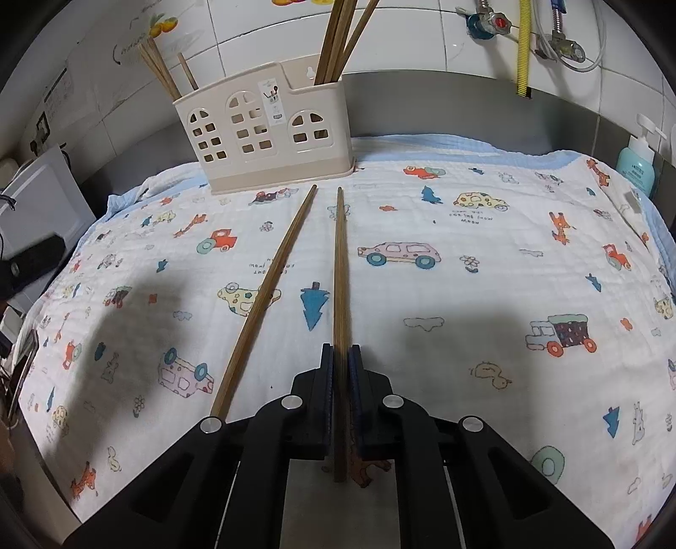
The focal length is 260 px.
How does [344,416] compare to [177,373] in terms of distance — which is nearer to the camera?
[344,416]

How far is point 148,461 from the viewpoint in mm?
95

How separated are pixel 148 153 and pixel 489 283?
0.56 m

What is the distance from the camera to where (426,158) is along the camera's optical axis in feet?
0.92

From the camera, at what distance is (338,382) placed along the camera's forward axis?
11.4 cm

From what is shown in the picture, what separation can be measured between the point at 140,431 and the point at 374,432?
0.485 ft

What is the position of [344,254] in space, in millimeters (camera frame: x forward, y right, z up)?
(180, 5, 23)

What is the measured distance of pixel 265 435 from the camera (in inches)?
2.45

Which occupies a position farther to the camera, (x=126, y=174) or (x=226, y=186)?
(x=126, y=174)

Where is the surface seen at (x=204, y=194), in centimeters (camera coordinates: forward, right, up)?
(31.2, -18.5, 13.0)

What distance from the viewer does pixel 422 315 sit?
13.9cm

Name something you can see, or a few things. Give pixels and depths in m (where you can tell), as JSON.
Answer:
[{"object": "cream utensil holder", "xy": [265, 131], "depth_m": 0.230}, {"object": "teal soap bottle", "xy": [637, 165]}]

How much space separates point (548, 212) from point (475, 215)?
0.295ft

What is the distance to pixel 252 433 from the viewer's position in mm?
62

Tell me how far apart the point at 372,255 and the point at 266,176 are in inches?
7.00

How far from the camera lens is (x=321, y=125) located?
22.7cm

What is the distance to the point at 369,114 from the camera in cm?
30.7

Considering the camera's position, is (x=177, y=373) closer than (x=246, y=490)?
No
